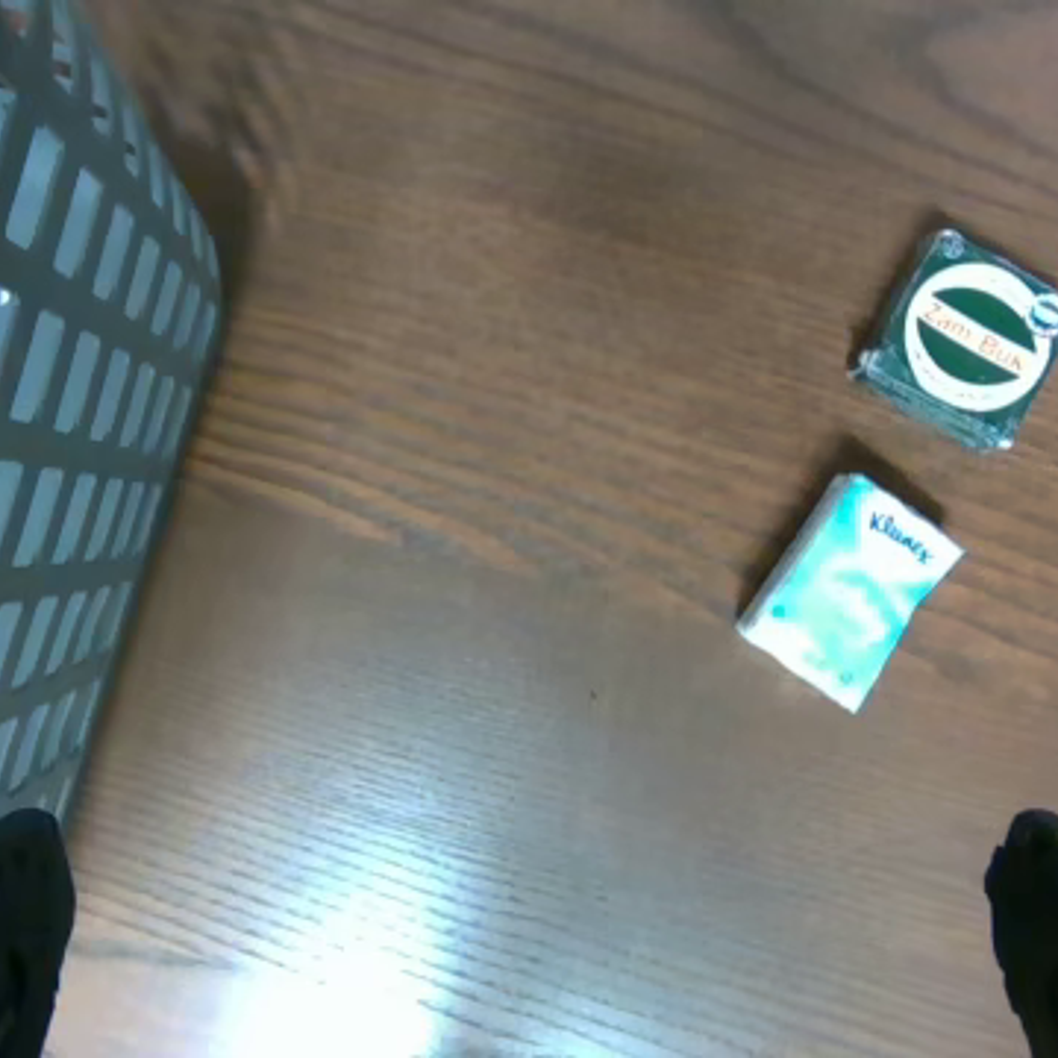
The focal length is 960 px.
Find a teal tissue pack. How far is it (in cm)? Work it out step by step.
Location: (871, 559)
Edges: (795, 670), (905, 507)
Span in the image = √((905 - 795)² + (670 - 507)²) = 197 px
Physical span ≈ 7.2 cm
Depth = focal length · physical span / span in the image = 960 · 7.2 / 197 = 35.1 cm
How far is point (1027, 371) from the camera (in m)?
0.357
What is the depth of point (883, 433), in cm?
38.1
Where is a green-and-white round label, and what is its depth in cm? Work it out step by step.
Location: (980, 321)
Edges: (910, 302), (1044, 370)
Span in the image = √((1044 - 910)² + (370 - 302)²) = 150 px
Physical span ≈ 5.6 cm
Depth = focal length · physical span / span in the image = 960 · 5.6 / 150 = 35.8 cm
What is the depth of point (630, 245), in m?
0.387
